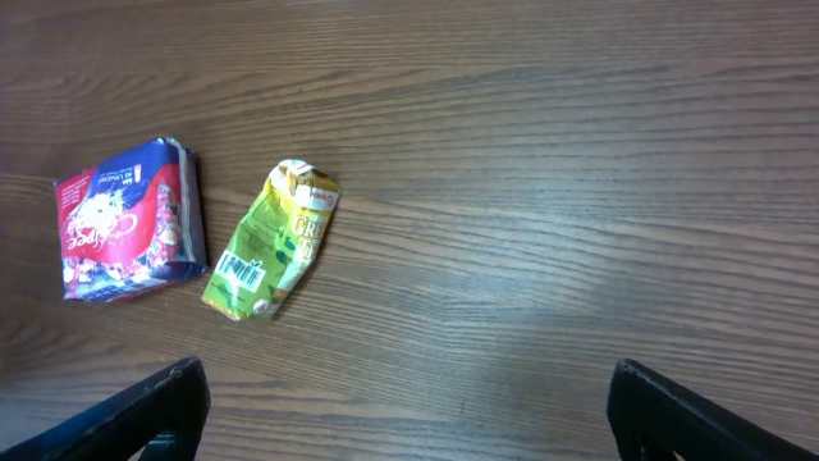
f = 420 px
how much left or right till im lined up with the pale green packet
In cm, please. Left: 10.9cm.
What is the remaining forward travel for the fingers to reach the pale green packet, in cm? Roughly 22.3cm.
